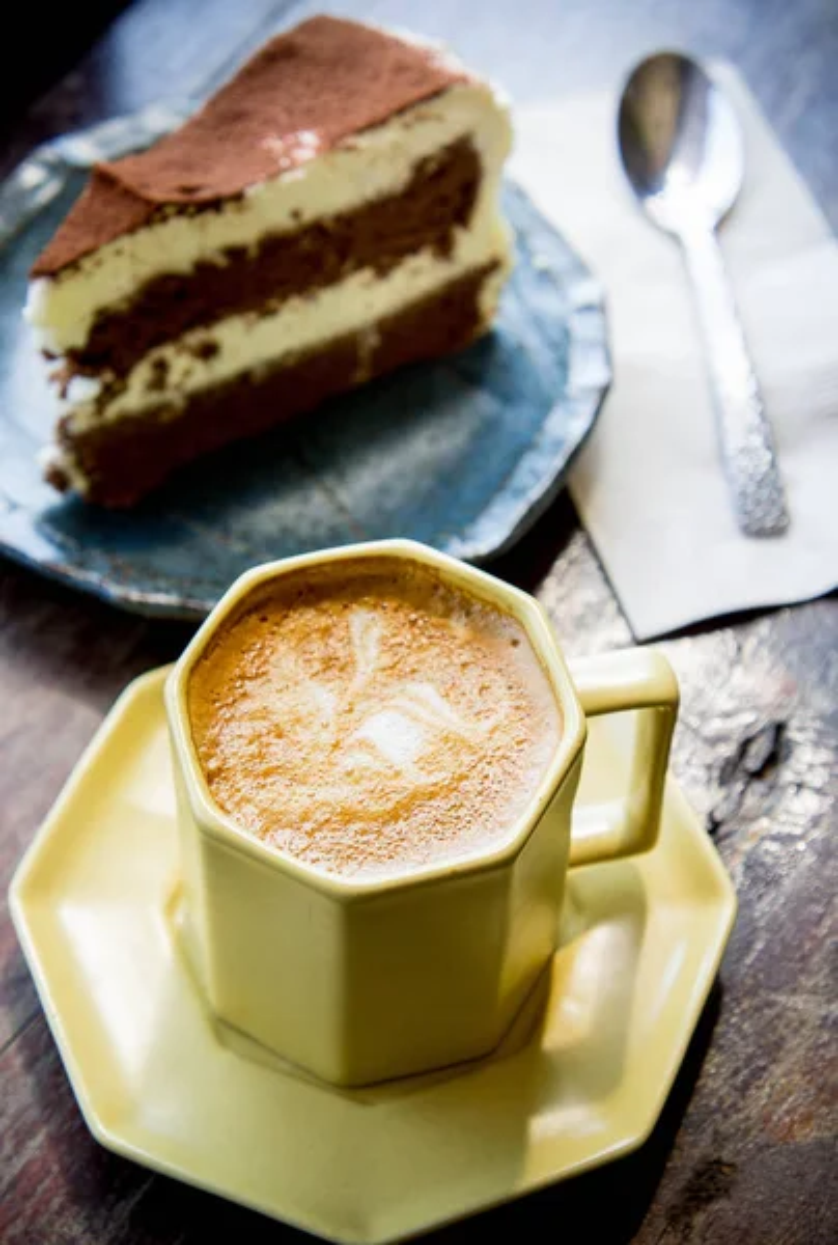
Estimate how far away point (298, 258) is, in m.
0.877
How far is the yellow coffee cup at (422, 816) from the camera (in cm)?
69.4
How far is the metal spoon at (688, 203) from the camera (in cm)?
92.7
